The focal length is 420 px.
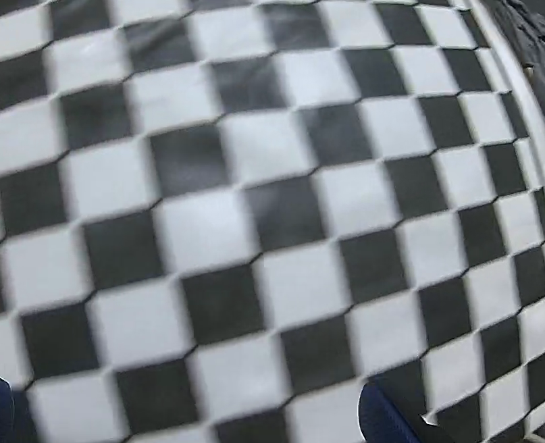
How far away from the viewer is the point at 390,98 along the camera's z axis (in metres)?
0.26

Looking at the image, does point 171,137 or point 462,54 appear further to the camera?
point 462,54

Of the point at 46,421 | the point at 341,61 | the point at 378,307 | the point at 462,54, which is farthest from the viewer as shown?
the point at 462,54

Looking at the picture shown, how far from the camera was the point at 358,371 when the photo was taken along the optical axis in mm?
219

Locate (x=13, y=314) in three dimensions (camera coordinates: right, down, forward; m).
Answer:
(-0.132, 0.047, 0.182)

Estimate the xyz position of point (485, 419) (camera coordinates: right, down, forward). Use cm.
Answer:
(15.2, 12.6, 23.5)

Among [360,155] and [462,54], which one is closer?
[360,155]

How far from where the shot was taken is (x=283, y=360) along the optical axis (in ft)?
0.69

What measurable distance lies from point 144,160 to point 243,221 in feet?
0.20

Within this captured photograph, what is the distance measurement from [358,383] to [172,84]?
0.20 m

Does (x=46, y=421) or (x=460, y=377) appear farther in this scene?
(x=460, y=377)

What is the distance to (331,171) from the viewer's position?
0.774 ft

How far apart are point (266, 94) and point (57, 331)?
0.17 m

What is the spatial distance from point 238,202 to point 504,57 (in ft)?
0.88

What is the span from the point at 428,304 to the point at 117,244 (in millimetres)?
181

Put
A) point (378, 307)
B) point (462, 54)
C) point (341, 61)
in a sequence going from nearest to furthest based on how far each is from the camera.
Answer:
point (378, 307) → point (341, 61) → point (462, 54)

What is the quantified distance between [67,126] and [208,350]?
144 mm

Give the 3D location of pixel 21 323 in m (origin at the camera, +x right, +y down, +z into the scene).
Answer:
(-0.128, 0.051, 0.182)

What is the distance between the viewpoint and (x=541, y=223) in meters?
0.27

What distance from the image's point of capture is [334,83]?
248 millimetres

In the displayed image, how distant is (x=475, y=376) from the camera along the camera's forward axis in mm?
238

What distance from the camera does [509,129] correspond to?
28.0cm

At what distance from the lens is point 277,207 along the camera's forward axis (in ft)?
0.74
